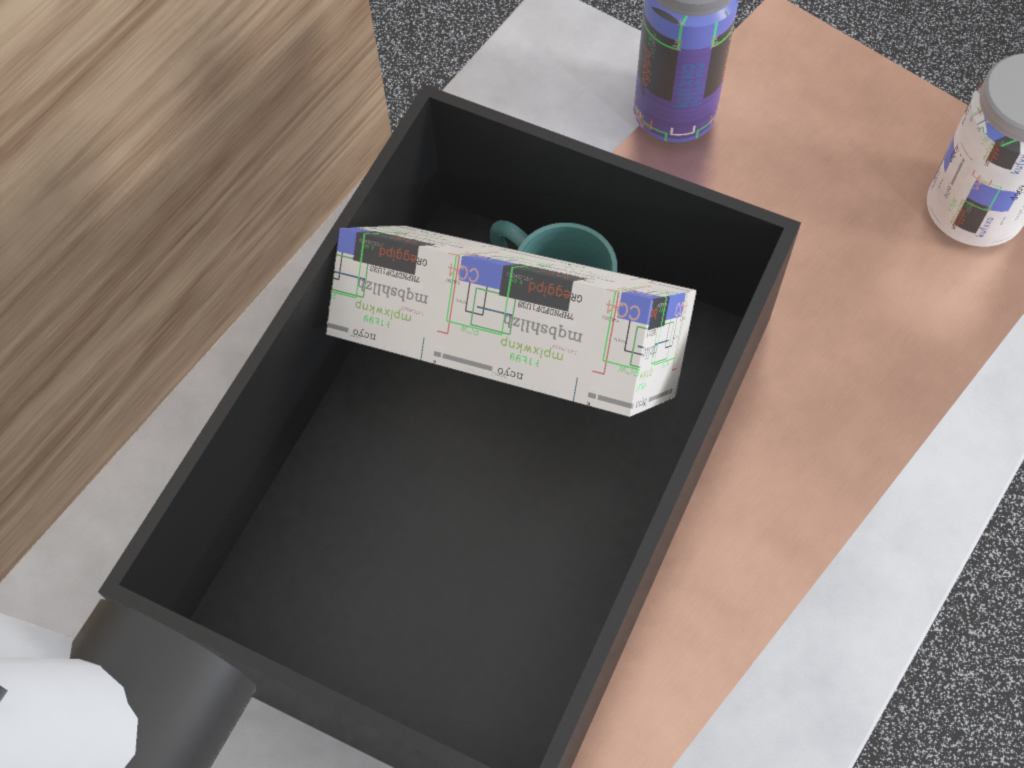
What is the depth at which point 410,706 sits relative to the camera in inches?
29.76

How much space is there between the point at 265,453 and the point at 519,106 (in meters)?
0.348

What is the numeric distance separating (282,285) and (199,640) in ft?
1.031

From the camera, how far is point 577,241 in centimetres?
83.2

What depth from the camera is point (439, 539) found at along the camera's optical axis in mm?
803

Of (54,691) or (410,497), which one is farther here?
(410,497)

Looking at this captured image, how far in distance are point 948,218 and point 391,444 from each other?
42.1cm

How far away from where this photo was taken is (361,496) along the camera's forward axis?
0.818 metres

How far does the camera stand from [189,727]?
433mm

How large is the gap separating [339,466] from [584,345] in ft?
0.701

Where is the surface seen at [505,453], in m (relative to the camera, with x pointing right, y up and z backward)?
(-0.004, -0.046, -0.829)

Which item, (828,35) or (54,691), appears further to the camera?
(828,35)

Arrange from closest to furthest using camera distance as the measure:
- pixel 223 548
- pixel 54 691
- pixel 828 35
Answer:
pixel 54 691
pixel 223 548
pixel 828 35

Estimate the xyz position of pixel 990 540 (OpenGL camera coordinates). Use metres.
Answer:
(0.609, -0.199, -1.598)

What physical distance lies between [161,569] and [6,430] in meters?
0.441

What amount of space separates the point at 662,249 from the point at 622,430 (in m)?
0.125

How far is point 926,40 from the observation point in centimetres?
196.9

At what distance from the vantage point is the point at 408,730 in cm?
63.4

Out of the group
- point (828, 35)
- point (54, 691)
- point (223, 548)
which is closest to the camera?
point (54, 691)

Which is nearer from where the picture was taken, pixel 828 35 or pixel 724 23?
pixel 724 23

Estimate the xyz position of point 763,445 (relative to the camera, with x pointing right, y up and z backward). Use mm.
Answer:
(167, -41, -831)

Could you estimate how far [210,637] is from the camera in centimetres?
65.8

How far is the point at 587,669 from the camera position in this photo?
646 mm
